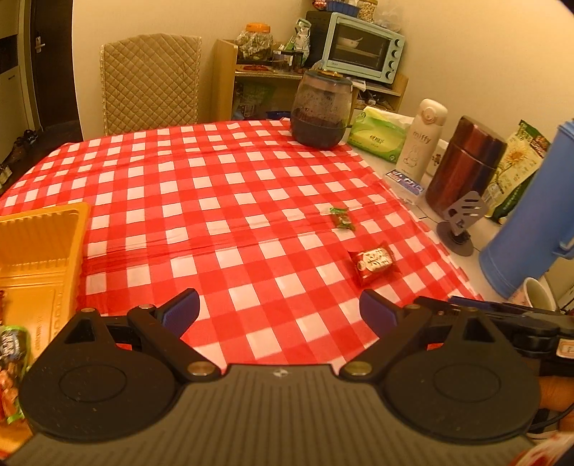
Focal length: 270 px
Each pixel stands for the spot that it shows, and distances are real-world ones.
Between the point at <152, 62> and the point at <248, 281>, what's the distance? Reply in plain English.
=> Close to 1.044 meters.
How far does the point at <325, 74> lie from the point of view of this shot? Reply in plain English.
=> Looks like 0.488 meters.
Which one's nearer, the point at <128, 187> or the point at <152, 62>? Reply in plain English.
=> Should be the point at <128, 187>.
